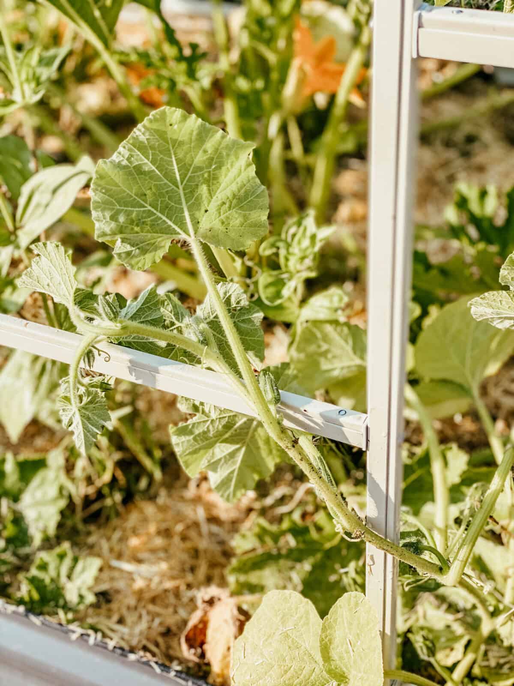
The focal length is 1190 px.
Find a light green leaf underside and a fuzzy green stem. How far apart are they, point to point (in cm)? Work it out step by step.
Light green leaf underside: at (177, 189), depth ≈ 89.8 cm
Fuzzy green stem: at (334, 125), depth ≈ 144.3 cm
Offset in the image plane ≈ 21.3 cm
Depth offset = 144.3 − 89.8 = 54.5 cm
Straight-line distance = √(offset in the image plane² + depth offset²) = √(21.3² + 54.5²) = 58.5 cm
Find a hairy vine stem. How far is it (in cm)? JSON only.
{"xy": [435, 470], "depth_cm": 109.1}
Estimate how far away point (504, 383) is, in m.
1.43
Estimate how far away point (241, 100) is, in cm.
139.8
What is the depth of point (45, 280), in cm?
89.6
